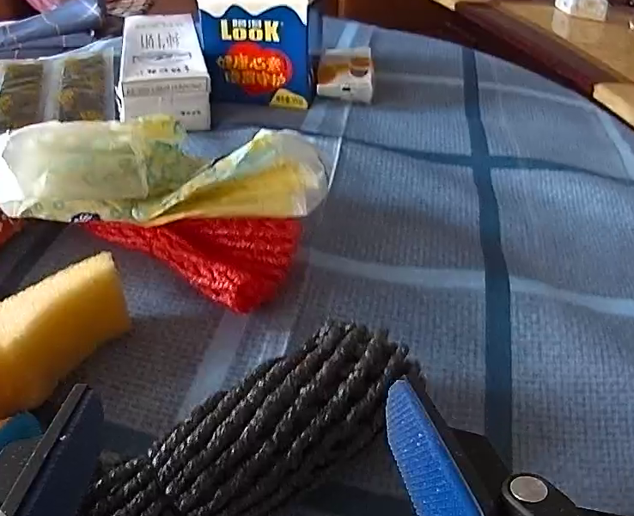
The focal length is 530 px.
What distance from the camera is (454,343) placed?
195 millimetres

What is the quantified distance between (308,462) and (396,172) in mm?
183

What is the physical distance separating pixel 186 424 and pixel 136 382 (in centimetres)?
5.3

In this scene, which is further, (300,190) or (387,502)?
(300,190)

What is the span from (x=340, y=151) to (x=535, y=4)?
1.352 m

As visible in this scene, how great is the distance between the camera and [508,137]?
312mm

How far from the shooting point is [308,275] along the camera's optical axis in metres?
0.221

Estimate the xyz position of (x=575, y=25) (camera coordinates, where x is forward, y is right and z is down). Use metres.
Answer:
(1.183, 0.700, -0.597)

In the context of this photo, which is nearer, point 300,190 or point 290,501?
point 290,501

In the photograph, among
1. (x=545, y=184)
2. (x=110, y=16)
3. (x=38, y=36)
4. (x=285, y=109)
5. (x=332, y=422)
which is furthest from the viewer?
(x=110, y=16)

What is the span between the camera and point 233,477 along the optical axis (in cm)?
12.5

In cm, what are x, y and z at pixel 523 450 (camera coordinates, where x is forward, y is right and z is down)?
(16.1, 7.1, 6.3)

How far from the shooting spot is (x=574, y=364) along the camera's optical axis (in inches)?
7.32

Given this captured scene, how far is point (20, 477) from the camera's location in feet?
0.239

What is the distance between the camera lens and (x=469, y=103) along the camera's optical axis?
34.6cm

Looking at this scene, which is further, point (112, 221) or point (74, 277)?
point (112, 221)

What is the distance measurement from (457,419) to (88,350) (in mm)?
132

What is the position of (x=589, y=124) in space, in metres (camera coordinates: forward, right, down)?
(0.332, 0.196, -0.092)

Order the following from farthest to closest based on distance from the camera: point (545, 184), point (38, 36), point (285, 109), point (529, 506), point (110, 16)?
point (110, 16)
point (38, 36)
point (285, 109)
point (545, 184)
point (529, 506)

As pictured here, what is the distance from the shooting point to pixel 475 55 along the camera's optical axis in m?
0.406

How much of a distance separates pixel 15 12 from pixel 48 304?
55.93 inches

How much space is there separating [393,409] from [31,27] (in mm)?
1139

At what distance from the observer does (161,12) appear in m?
1.255
